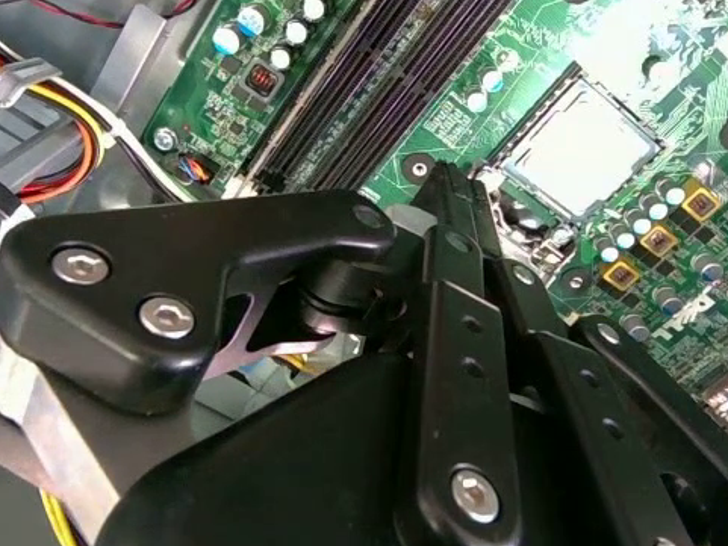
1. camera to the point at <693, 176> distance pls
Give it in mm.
Roughly 195 millimeters.
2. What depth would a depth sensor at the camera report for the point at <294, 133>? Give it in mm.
192 millimeters from the camera.
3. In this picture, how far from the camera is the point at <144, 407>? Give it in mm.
73 millimeters from the camera.
